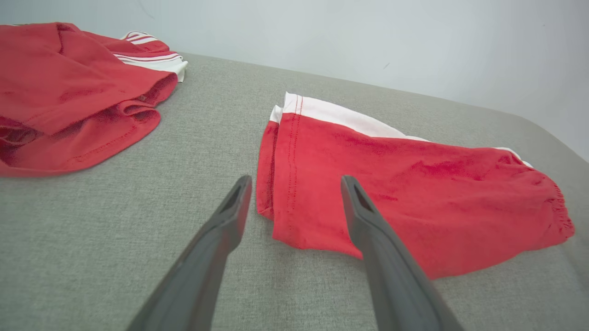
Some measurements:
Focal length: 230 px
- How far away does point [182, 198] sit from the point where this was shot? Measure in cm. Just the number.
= 16.8
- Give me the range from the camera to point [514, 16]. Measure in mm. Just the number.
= 508
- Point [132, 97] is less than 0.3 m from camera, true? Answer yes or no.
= yes
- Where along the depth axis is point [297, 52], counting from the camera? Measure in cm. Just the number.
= 52.8
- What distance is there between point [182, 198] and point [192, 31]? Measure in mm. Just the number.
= 458
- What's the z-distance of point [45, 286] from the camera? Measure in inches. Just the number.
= 4.7
